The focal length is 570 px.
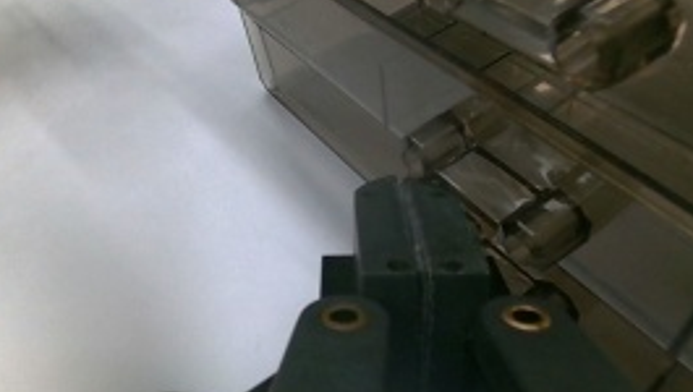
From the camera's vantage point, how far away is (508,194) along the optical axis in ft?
0.29

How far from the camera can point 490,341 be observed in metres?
0.06

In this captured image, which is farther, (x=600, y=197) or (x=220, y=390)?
(x=220, y=390)

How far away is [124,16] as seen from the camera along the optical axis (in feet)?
0.84

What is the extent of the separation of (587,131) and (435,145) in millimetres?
33

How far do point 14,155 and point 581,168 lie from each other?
20.1cm

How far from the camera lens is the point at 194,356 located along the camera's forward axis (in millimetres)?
143

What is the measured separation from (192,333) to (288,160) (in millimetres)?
62

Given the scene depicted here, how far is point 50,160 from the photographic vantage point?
20.0 centimetres

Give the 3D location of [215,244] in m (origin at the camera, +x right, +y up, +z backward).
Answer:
(-0.038, -0.014, -0.164)

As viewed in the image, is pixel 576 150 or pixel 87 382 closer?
pixel 576 150

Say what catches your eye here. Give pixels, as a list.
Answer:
- clear drawer handle (503, 197)

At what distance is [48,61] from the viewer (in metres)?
0.24

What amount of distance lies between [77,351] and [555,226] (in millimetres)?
128

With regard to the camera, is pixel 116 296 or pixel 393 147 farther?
pixel 116 296

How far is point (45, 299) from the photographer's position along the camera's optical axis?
16.2cm

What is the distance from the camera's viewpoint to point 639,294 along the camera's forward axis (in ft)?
0.24

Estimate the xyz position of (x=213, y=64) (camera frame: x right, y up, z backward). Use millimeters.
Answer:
(-52, 52, -222)
